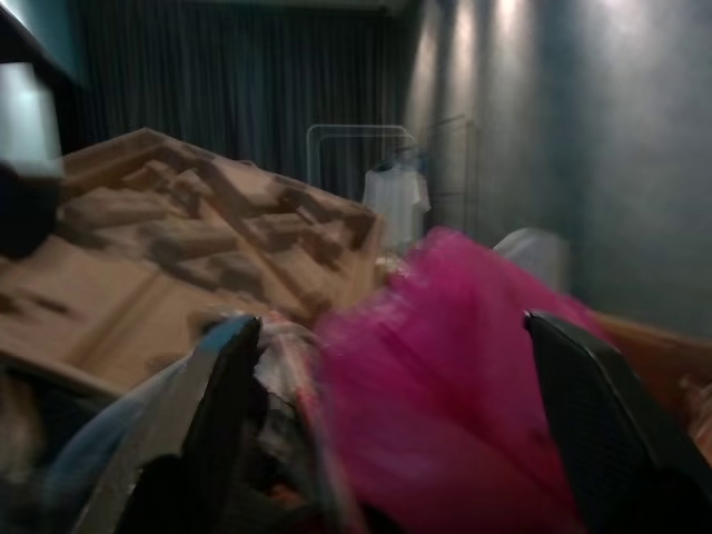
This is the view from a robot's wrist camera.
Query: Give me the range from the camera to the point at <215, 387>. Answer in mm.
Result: It's 78 mm away.
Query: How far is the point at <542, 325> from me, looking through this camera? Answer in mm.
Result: Roughly 103 mm.
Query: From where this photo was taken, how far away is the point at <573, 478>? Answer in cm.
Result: About 9.0 cm.
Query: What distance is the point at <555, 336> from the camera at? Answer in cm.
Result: Roughly 9.6 cm from the viewpoint.
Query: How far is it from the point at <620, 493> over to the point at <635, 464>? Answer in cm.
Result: 0.8 cm
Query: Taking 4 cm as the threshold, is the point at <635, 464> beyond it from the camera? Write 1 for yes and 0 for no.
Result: 1
